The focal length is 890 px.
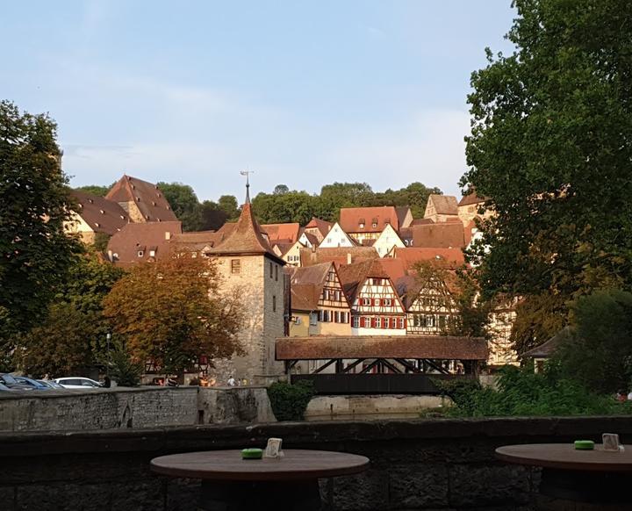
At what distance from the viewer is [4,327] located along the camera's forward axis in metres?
24.2

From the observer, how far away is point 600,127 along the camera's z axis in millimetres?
19312

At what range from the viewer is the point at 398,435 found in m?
6.44

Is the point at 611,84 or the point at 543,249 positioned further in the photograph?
the point at 543,249

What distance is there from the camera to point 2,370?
41.4 meters

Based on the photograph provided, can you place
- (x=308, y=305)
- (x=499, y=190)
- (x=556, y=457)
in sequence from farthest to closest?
(x=308, y=305)
(x=499, y=190)
(x=556, y=457)

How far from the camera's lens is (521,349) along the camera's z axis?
48562 millimetres

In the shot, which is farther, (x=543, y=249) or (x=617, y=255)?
(x=543, y=249)

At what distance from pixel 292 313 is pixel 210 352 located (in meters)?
24.4

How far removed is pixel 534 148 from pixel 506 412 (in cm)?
755

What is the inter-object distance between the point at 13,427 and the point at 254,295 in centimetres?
3469

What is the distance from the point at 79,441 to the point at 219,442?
93 centimetres

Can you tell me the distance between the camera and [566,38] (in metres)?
20.8

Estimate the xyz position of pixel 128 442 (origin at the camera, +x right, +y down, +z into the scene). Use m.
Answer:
(-1.25, 1.25, 5.94)

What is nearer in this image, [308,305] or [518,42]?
[518,42]

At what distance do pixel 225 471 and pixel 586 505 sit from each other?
215cm

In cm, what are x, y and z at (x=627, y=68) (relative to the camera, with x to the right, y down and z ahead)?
(726, -435, 2072)

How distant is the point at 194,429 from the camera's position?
601cm

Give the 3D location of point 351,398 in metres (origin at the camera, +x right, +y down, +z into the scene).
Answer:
(1.89, 7.58, 47.22)

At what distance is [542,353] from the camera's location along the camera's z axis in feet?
129

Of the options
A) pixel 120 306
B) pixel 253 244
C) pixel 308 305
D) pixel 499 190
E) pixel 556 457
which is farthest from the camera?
pixel 308 305

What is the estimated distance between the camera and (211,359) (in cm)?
4634

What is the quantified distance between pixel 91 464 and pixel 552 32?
18273 mm
